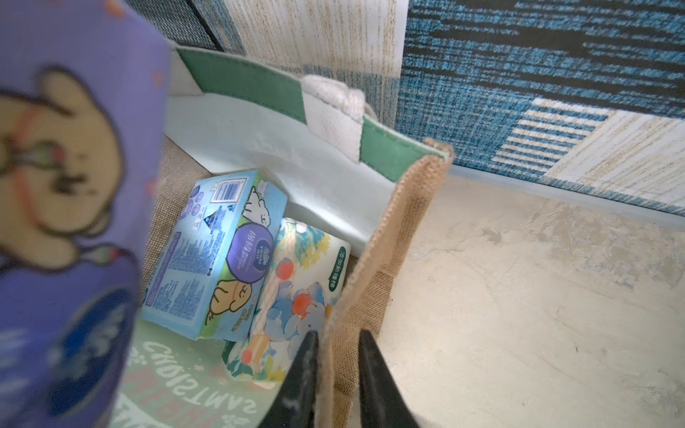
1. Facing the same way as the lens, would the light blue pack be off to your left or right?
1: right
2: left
2: left
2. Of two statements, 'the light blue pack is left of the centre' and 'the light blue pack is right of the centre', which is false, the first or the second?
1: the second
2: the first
1: the second
